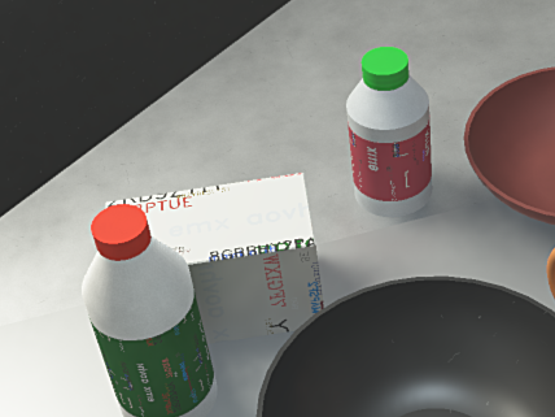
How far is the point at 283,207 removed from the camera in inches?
29.41

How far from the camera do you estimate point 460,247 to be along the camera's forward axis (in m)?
0.81

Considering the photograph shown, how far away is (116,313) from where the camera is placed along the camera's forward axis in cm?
65.4

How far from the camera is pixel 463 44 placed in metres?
0.97

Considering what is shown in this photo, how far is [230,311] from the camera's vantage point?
2.469ft

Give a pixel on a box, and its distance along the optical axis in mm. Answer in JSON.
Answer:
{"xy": [243, 252], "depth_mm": 722}

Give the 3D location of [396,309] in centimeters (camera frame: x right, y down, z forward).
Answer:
(7.1, 6.0, 72.0)

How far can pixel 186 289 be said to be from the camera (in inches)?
26.27

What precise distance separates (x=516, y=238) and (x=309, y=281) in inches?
6.20

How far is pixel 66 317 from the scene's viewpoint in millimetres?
803

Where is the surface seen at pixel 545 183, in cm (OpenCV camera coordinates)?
(18.5, -1.7, 83.7)

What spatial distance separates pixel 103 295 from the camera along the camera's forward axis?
65.6cm
